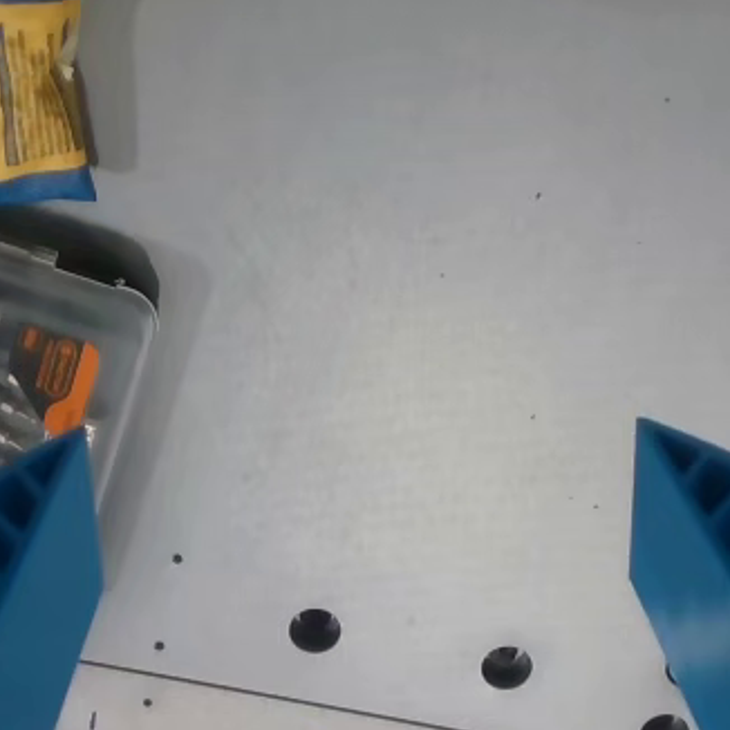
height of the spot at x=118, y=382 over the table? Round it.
0.02 metres
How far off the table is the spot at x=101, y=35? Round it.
0.00 metres
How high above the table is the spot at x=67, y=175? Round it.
0.02 metres
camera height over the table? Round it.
0.41 metres
